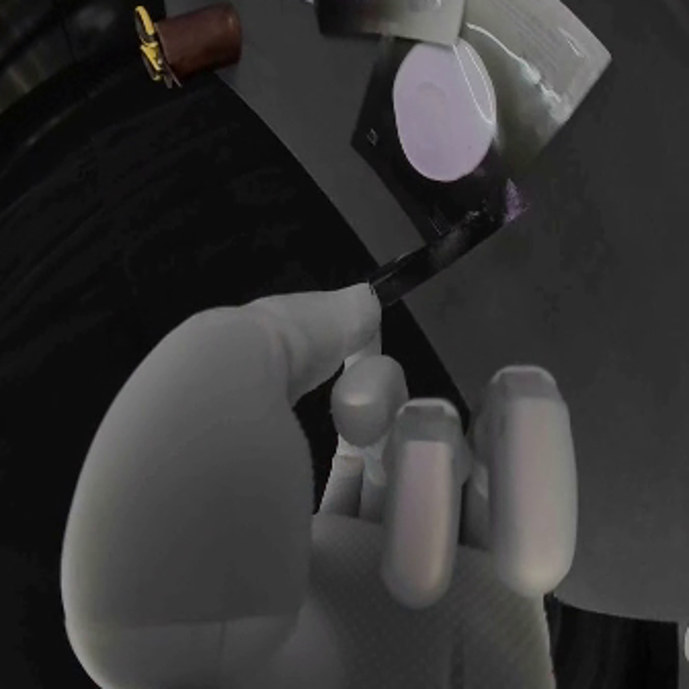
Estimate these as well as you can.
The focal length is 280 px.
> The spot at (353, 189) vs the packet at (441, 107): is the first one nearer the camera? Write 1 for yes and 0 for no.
0
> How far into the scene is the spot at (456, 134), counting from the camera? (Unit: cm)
17 cm.
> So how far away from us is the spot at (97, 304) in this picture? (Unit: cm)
55 cm.
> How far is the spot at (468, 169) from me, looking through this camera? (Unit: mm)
171 mm.
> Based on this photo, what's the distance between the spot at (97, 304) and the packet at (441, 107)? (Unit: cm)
82 cm.
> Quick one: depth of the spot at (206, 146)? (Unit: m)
0.77 m.
